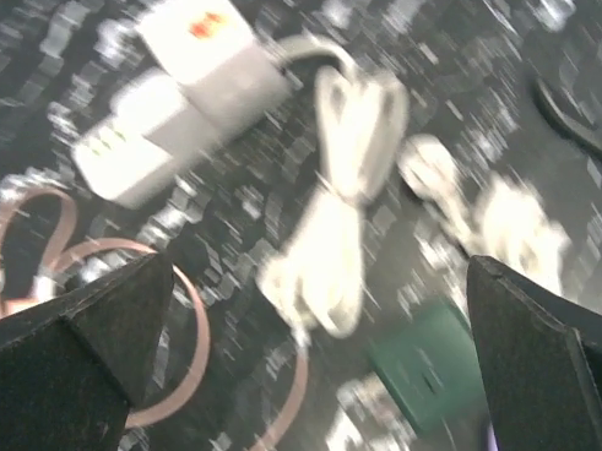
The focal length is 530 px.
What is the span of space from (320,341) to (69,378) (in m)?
0.273

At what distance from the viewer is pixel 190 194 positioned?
1.341ft

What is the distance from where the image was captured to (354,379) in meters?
0.354

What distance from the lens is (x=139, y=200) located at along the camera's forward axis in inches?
16.13

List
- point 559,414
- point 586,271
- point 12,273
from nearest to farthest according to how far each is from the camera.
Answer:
point 559,414 < point 586,271 < point 12,273

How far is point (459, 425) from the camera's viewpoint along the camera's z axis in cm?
33.2

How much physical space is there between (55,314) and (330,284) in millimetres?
252

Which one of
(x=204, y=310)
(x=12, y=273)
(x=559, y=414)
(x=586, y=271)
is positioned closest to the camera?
(x=559, y=414)

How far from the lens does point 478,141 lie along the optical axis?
1.182ft

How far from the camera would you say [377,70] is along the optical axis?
389 mm

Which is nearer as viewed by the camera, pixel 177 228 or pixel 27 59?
pixel 177 228

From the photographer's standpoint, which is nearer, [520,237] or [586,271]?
[520,237]

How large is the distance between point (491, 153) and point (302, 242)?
5.67 inches

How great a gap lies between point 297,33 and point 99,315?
346mm

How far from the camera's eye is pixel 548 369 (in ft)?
0.295

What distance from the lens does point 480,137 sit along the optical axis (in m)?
0.361

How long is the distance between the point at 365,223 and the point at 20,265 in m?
0.275

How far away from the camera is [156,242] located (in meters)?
0.409

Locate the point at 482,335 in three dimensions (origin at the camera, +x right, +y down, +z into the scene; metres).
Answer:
(0.046, 0.027, 0.131)

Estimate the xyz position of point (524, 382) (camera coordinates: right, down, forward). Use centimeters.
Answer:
(4.4, 3.1, 10.3)

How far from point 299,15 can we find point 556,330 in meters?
0.377

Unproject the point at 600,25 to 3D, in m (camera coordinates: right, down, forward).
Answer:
(0.212, -0.142, 0.353)

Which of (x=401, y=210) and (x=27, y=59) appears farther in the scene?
(x=27, y=59)
